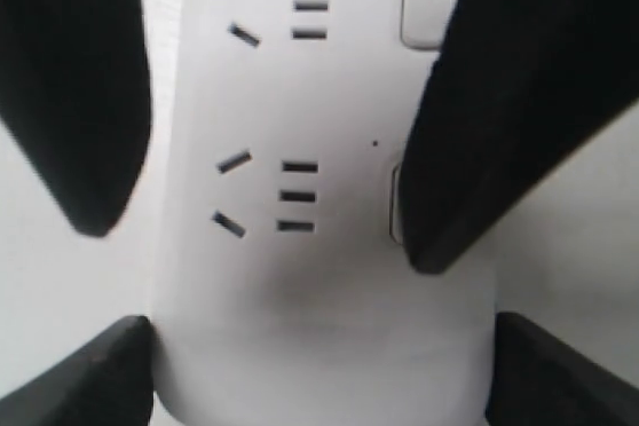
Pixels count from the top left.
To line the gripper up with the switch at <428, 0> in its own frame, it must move 7.5cm up.
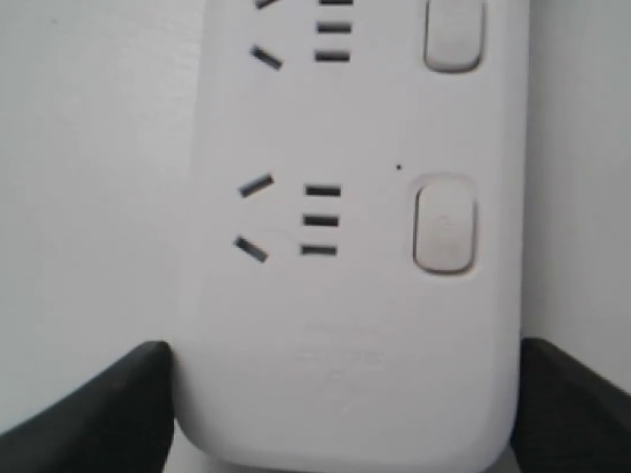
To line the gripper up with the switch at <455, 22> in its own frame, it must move 7.5cm up.
